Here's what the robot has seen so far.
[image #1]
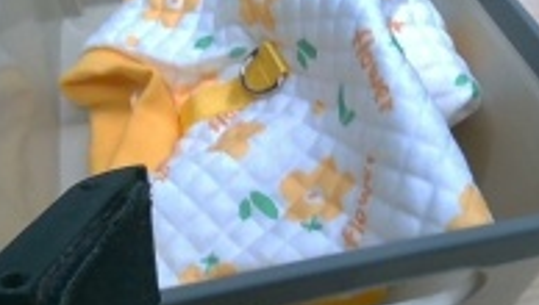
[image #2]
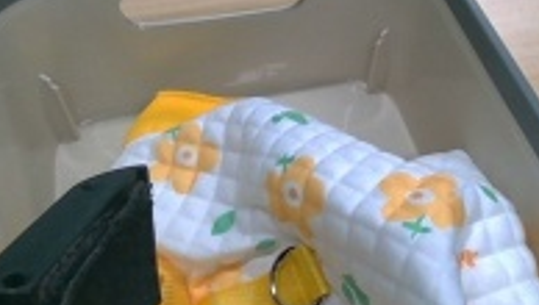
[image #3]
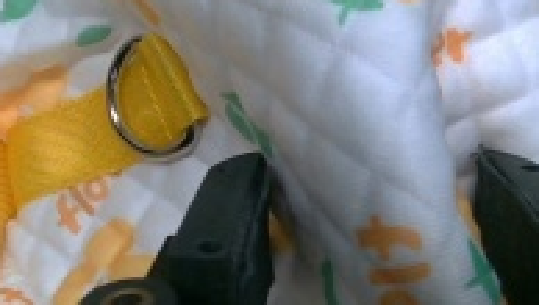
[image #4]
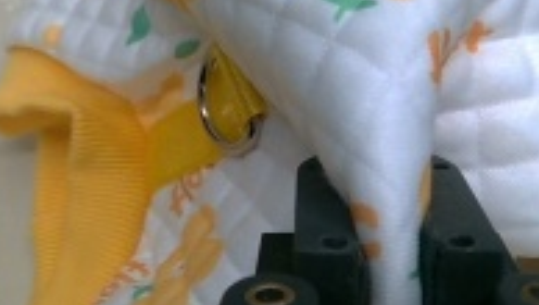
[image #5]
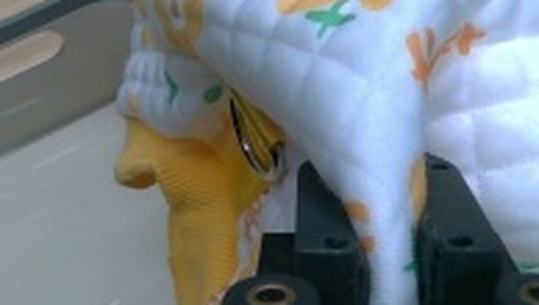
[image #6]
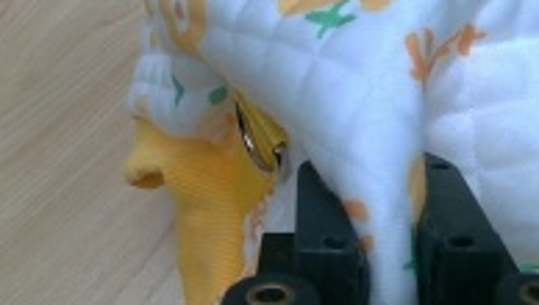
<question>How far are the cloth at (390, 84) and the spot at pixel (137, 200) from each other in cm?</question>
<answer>20.3 centimetres</answer>
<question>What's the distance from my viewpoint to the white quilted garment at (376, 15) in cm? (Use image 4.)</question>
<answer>Close to 9.0 centimetres.</answer>
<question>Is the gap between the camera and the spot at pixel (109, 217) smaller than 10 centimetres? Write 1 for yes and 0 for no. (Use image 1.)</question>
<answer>1</answer>
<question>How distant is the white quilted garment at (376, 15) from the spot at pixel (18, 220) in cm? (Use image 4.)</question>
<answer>approx 15.2 centimetres</answer>
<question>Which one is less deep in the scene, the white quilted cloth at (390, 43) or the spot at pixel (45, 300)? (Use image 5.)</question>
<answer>It looks like the white quilted cloth at (390, 43) is nearer.</answer>
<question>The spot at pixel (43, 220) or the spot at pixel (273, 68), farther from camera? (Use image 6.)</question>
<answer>It's the spot at pixel (43, 220).</answer>
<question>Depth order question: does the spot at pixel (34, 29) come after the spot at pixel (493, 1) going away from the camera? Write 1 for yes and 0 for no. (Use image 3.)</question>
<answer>1</answer>
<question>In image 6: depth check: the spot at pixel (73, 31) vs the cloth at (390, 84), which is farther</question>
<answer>The spot at pixel (73, 31), by depth.</answer>
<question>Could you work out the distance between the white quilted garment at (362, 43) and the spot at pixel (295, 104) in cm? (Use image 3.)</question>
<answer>Straight line: 1.2 centimetres.</answer>
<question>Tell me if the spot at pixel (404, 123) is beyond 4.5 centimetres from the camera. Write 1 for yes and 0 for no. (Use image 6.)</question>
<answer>1</answer>
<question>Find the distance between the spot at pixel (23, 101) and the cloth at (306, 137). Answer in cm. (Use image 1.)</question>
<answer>Close to 11.1 centimetres.</answer>
